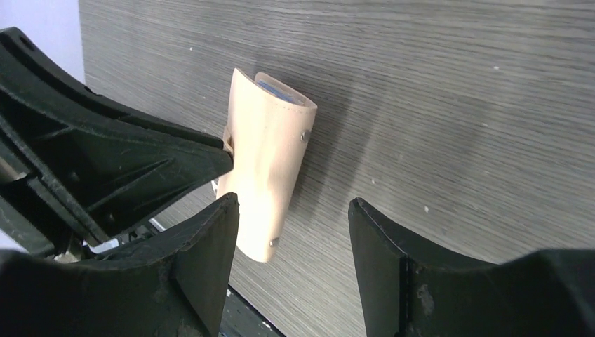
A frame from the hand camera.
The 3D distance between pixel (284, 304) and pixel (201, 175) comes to 14.9 centimetres.
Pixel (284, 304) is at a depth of 26.6 centimetres.
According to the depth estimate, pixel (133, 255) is 7.6 centimetres from the camera.
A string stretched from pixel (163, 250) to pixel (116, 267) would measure 2.1 centimetres.
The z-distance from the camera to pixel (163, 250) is 8.1 centimetres.
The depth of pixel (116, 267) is 6.0 centimetres.
